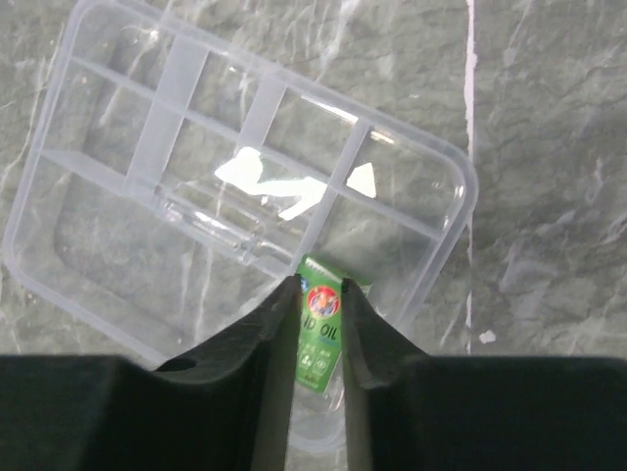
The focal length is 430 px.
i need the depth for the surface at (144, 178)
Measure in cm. Somewhere near 23.5 cm.
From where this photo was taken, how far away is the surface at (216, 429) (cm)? It's roughly 5.2 cm from the lens.
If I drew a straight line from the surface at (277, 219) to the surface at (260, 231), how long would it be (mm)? Around 12 mm.
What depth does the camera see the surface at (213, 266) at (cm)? Approximately 23.1 cm.
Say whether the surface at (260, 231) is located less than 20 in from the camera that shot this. Yep.
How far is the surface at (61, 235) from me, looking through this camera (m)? The depth is 0.254 m.
